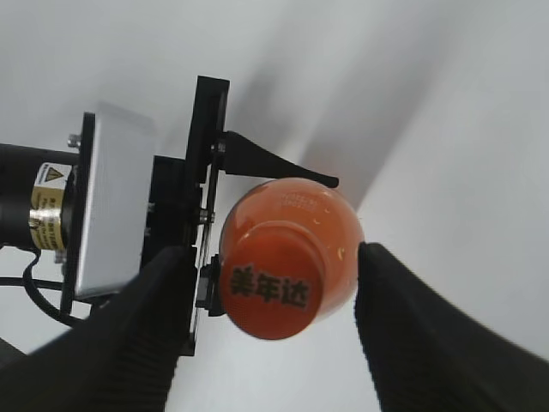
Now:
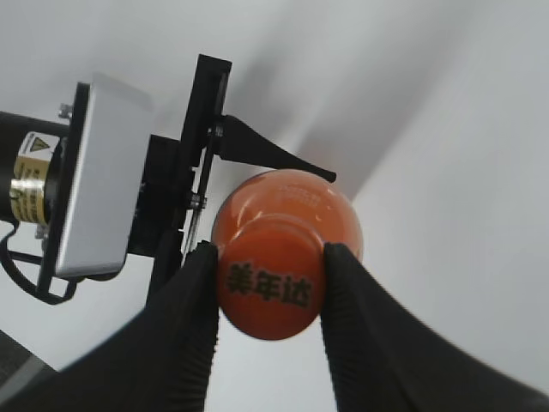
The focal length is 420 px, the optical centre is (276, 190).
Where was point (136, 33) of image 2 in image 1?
[138, 60]
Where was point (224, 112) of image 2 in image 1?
[225, 129]
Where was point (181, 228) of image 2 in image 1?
[194, 244]
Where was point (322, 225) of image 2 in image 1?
[322, 229]
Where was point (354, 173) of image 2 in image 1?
[359, 177]
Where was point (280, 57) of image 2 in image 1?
[277, 70]
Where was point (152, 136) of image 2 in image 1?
[156, 158]
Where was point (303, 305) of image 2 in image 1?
moved
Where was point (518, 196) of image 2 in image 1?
[524, 186]
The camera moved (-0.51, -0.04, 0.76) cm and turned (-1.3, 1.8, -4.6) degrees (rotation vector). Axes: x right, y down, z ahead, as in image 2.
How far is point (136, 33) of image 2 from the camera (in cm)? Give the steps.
In image 1: (138, 60)
Lens distortion: small
Corrected for the turn = (138, 60) rotated by (1.3, -1.8, 4.6) degrees = (134, 37)
Disparity in y = 37 − 33 = 4 px, too small to triangulate
Depth by eye ≈ 36.2 cm
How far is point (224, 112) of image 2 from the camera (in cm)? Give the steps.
In image 1: (225, 129)
Lens distortion: small
Corrected for the turn = (225, 129) rotated by (1.3, -1.8, 4.6) degrees = (217, 115)
Disparity in x = 217 − 224 = -7 px, too small to triangulate
Depth by eye ≈ 35.4 cm
